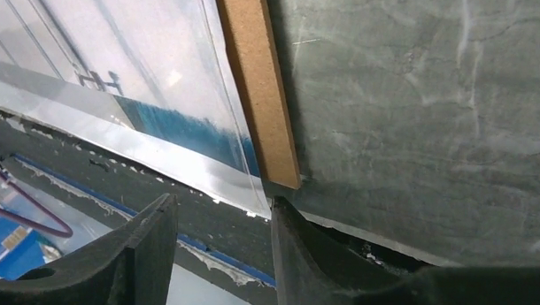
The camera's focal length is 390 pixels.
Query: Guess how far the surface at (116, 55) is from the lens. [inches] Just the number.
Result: 5.6
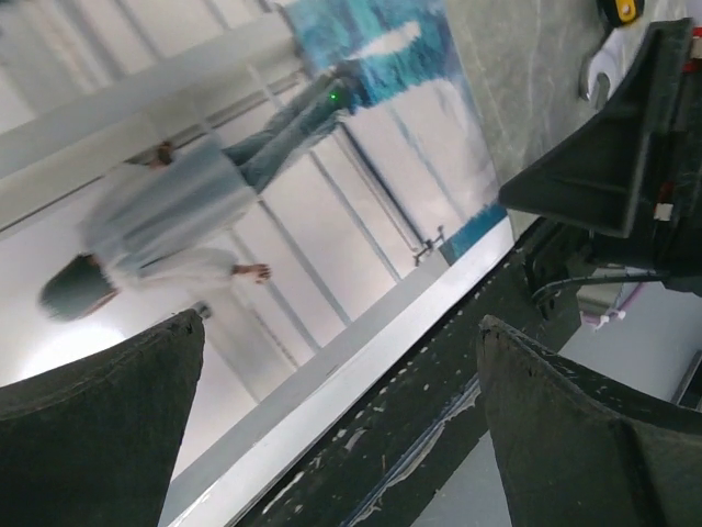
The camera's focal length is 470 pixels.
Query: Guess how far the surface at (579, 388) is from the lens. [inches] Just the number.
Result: 3.4
